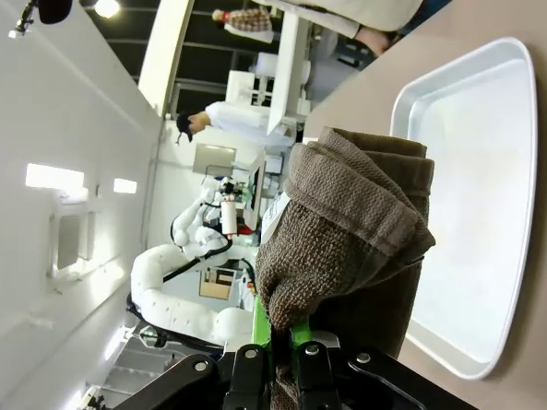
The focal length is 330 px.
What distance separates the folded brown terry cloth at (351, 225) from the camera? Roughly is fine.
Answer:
Close to 0.1 m.
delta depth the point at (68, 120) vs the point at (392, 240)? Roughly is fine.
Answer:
Approximately 2.5 m.
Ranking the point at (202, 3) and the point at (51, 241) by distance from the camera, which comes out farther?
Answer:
The point at (202, 3), by depth.
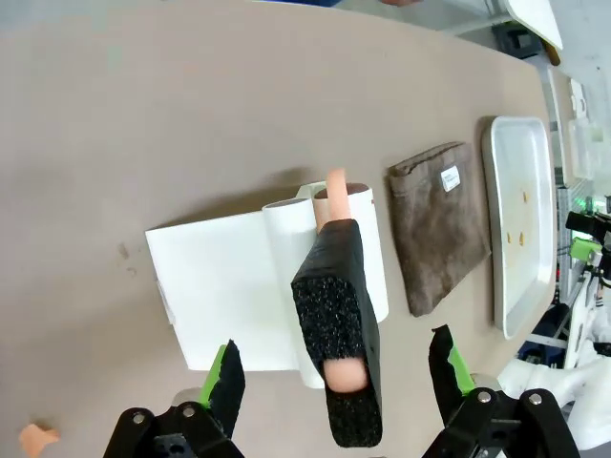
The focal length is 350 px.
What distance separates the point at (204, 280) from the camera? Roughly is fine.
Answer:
Close to 0.2 m.
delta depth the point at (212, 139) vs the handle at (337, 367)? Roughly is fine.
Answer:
Approximately 0.1 m.
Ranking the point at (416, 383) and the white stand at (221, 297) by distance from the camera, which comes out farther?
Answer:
The point at (416, 383), by depth.
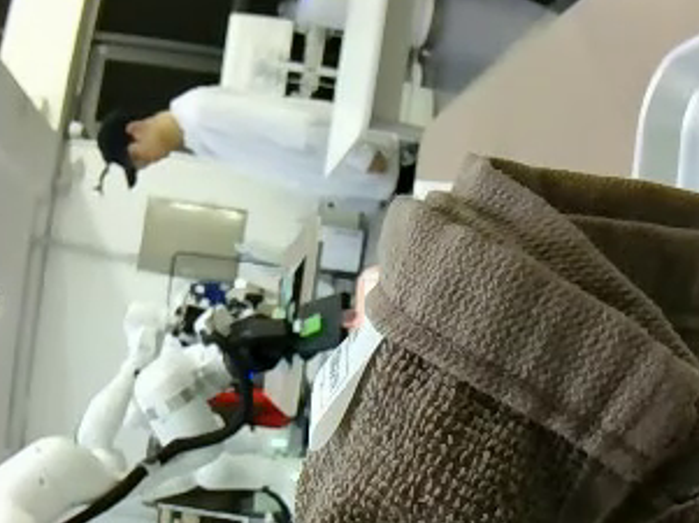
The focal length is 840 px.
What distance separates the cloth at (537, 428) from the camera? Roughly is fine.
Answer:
Close to 0.1 m.
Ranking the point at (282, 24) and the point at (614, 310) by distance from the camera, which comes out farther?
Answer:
The point at (282, 24), by depth.
